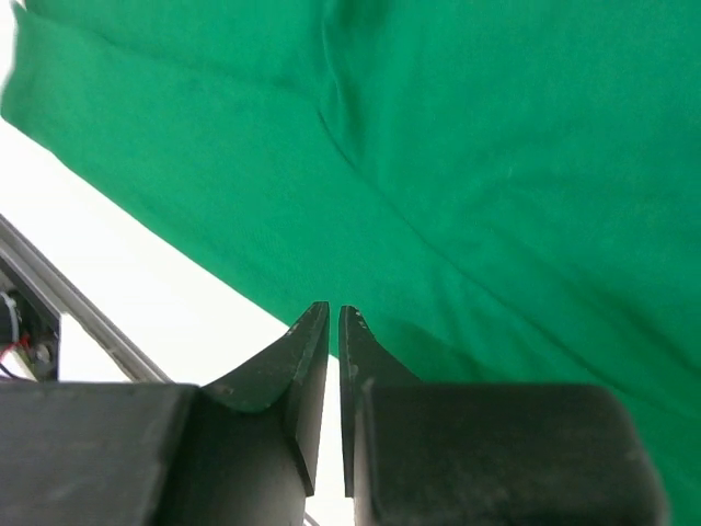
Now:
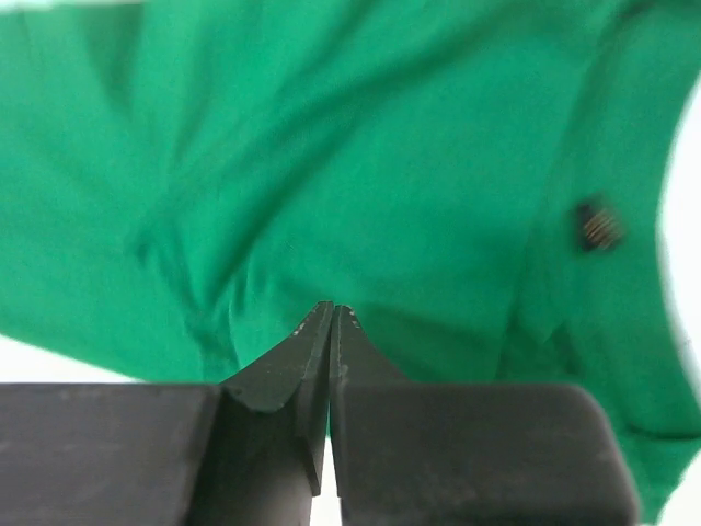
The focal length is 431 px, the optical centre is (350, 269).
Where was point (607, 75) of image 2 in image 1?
out of view
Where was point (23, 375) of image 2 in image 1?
[137, 282]
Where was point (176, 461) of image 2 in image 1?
on the gripper
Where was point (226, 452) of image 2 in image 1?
on the gripper
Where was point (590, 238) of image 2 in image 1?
out of view
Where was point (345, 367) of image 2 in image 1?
on the gripper
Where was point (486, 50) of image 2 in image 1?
out of view
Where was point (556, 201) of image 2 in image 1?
out of view
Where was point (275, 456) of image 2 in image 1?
on the gripper
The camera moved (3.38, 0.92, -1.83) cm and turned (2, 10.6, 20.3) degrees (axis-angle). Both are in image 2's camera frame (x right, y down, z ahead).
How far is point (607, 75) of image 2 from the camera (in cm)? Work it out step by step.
In image 1: out of view, so can't triangulate
Depth by eye ≈ 13.4 cm
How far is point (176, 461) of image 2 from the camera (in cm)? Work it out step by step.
In image 1: it moves with the camera, so can't triangulate
Depth by eye ≈ 3.2 cm
